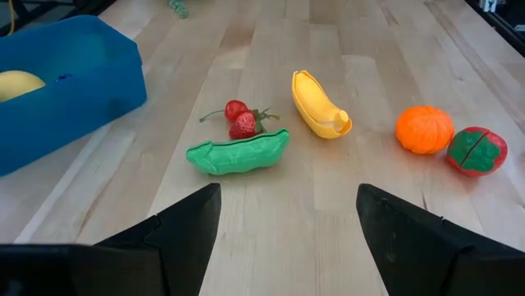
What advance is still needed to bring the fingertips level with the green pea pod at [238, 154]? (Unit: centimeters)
11.8 centimeters
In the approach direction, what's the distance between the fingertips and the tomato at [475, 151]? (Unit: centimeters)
12.0 centimeters
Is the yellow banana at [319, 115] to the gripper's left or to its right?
Right
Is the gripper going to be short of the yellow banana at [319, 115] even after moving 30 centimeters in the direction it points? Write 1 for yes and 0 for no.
0
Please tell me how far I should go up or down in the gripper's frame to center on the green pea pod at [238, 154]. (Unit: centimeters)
Down 2.6 centimeters
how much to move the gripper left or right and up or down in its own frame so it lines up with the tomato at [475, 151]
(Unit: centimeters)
Right 17.3 centimeters; down 2.4 centimeters
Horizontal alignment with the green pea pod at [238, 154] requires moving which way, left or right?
Left
